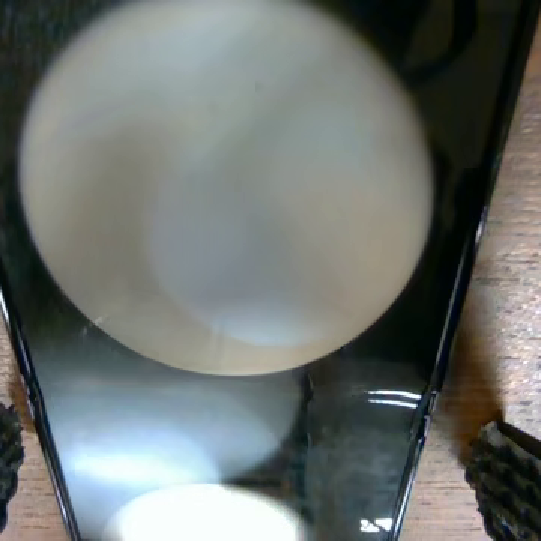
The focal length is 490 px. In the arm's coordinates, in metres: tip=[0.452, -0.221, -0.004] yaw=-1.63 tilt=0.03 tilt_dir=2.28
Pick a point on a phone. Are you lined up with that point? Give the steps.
Phone: at (307, 433)
Spot straight below the gripper: (251, 444)
Offset right in the picture ≈ 0.011 m
Offset up in the picture ≈ 0.003 m
Picture right, in the arm's axes = (cos(yaw), sin(yaw)) = (cos(-1.63), sin(-1.63)) = (-0.059, -0.998)
Picture up, in the arm's axes = (-sin(yaw), cos(yaw)) = (0.998, -0.059)
Move = offset right * picture right + offset up * picture up = 0.011 * (-0.059, -0.998) + 0.003 * (0.998, -0.059) = (0.002, -0.011) m
Target = tip + move = (0.452, -0.221) + (0.002, -0.011) = (0.454, -0.232) m
Distance to move = sqrt(0.002^2 + (-0.011)^2) = 0.011 m
Lined up (within 0.02 m)? 0.011 < 0.02, so yes
